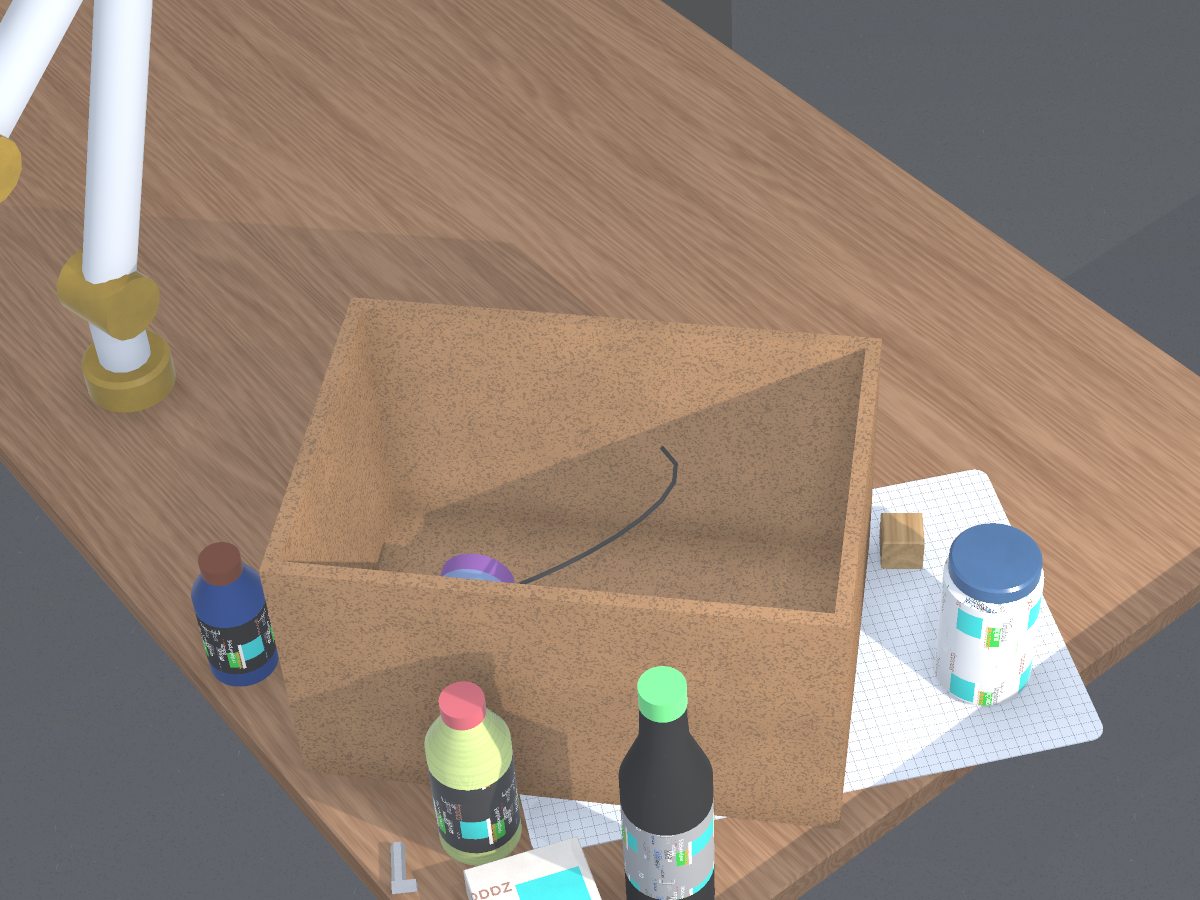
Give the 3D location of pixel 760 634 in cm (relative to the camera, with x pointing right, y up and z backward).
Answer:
(10.1, -11.6, -145.7)

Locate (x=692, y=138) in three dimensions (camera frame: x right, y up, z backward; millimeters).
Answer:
(85, 285, -2120)

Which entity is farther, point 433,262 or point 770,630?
point 433,262

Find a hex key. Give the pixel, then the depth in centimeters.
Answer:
(400, 871), 158.2 centimeters

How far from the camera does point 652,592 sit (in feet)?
5.732

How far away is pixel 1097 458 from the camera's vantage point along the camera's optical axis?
1827 mm

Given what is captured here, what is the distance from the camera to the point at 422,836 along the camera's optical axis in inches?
63.43

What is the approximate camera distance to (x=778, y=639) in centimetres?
145.8

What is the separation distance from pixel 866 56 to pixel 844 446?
161.3 centimetres

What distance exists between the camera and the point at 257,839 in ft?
7.716

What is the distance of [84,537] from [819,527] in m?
0.574

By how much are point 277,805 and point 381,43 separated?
2.558 ft

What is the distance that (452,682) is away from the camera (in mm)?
1546

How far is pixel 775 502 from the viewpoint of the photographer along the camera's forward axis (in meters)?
1.739

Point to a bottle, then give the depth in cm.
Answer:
(472, 777), 151.8 cm

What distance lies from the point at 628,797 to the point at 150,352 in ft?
2.178

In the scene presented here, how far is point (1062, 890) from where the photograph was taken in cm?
226.9

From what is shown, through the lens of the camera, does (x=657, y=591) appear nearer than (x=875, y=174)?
Yes

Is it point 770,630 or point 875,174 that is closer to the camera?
point 770,630
